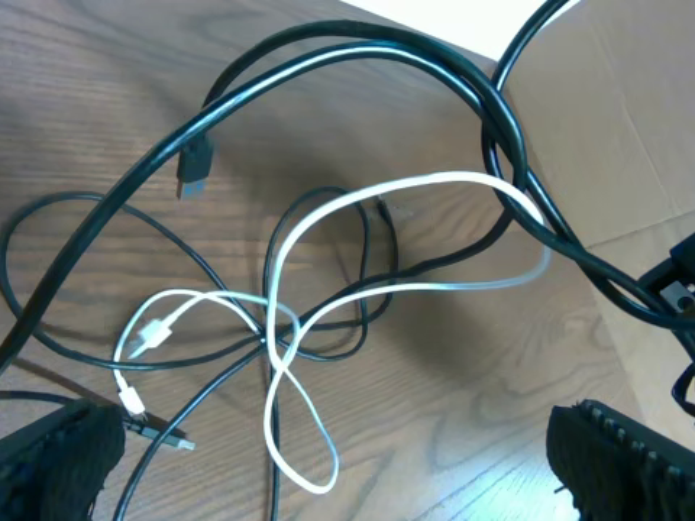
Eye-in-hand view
So how far away from us is pixel (173, 230) in this picture?
A. 73.9 centimetres
B. 35.2 centimetres
C. 107.1 centimetres
D. 51.0 centimetres
B
What is the Euclidean distance between pixel (42, 201) and pixel (543, 456)?
A. 59.8 centimetres
B. 131.5 centimetres
A
Pixel (42, 201) further away than pixel (616, 220)?
A. Yes
B. No
B
Range to pixel (139, 149)?
A. 35.5 centimetres
B. 64.7 centimetres
A
Which of pixel (151, 222) and pixel (543, 456) is at the front, depth-wise?
A. pixel (151, 222)
B. pixel (543, 456)
A
Need depth of pixel (235, 433) from the camera.
A. 33.2 centimetres
B. 76.1 centimetres
C. 21.9 centimetres
D. 50.2 centimetres
A
